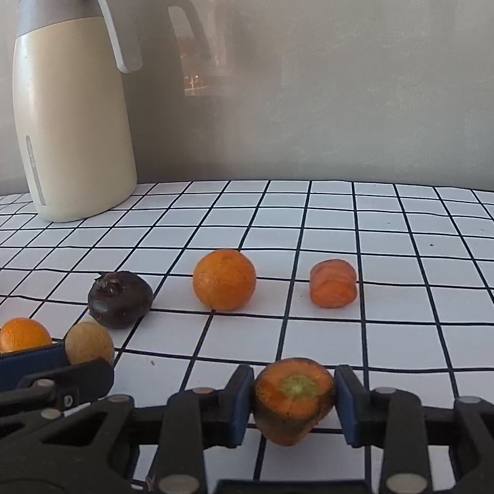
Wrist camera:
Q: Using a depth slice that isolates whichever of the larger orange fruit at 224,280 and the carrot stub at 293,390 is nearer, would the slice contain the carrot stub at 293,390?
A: yes
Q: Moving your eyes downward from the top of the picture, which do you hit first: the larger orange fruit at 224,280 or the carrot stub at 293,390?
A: the larger orange fruit
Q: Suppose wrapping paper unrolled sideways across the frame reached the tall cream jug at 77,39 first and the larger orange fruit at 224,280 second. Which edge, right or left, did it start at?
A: left
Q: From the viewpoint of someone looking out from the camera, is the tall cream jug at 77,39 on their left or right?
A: left
